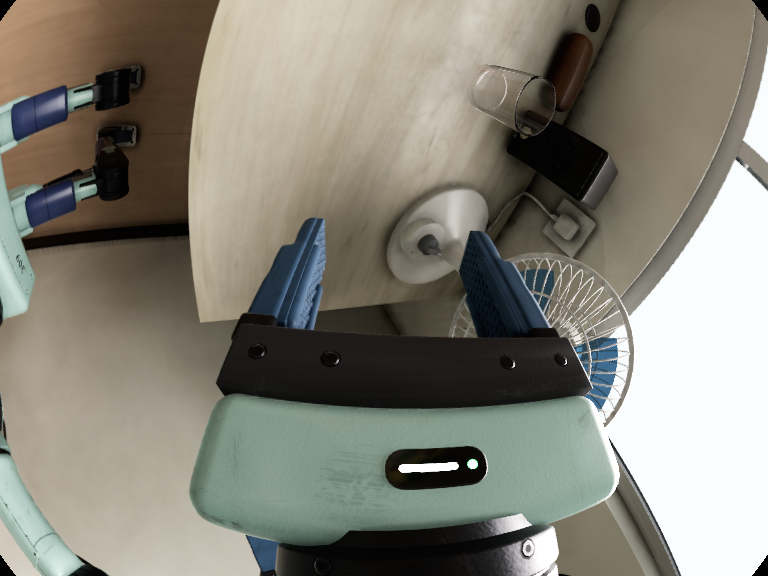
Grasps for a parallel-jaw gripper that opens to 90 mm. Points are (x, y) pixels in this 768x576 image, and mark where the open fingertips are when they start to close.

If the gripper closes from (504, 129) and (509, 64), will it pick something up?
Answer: Yes

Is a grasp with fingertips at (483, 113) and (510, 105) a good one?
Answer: Yes

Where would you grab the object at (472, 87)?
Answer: [[493, 123], [521, 63]]

